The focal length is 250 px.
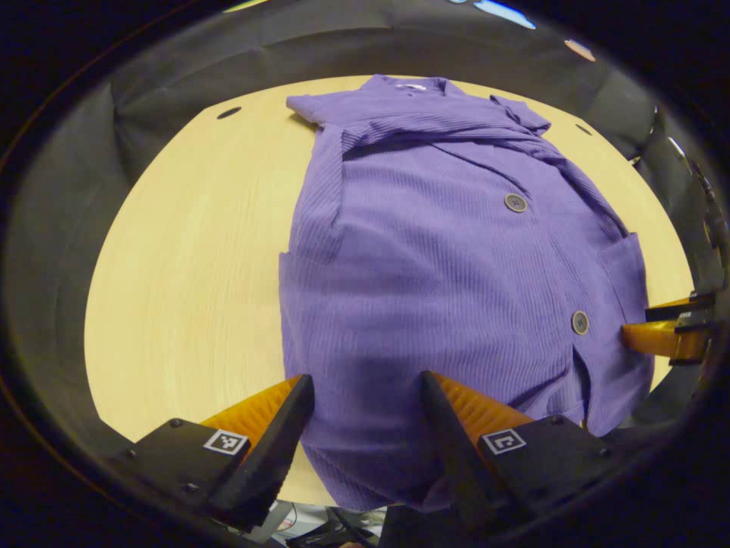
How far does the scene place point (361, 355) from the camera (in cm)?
13.5

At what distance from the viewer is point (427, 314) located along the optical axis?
5.78 inches

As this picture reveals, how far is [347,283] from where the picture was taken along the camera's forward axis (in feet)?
0.506

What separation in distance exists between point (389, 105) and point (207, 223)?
0.250 meters

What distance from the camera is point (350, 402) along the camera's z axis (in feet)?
0.410

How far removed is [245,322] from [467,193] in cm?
21.4

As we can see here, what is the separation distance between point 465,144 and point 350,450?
0.325 m

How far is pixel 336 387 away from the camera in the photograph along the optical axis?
0.421 ft

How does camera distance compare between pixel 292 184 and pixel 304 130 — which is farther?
pixel 304 130

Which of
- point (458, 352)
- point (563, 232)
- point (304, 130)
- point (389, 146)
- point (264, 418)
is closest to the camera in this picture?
point (264, 418)

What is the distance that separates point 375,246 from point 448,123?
0.181 meters

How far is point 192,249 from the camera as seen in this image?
197mm

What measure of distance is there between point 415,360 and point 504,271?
9.7 centimetres

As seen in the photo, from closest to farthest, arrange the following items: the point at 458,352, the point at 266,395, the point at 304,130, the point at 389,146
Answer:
the point at 266,395 < the point at 458,352 < the point at 389,146 < the point at 304,130

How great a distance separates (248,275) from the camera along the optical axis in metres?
0.179

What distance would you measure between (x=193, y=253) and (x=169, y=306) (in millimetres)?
63

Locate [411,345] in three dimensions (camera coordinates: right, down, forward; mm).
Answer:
(28, 49, 139)

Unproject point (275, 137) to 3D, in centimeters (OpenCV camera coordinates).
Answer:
(-12.4, -21.4, 27.0)

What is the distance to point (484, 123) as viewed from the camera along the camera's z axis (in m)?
0.201

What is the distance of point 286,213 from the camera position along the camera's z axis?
0.665 feet

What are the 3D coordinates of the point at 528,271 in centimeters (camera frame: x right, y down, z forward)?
(12.5, -0.3, 15.7)

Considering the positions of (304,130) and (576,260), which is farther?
(304,130)

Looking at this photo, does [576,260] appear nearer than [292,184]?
Yes
